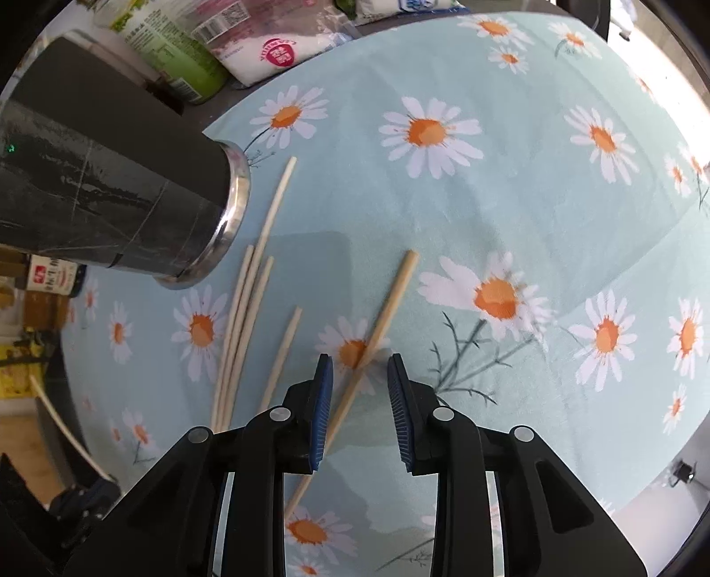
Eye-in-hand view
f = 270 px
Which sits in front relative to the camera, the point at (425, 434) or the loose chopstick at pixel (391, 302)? the point at (425, 434)
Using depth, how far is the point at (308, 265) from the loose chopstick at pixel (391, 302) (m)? 0.048 m
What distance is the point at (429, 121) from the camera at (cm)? 13.5 cm
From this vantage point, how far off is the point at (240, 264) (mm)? 156 mm
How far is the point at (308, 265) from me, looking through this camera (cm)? 14.5 cm
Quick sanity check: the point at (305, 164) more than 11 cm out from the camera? yes
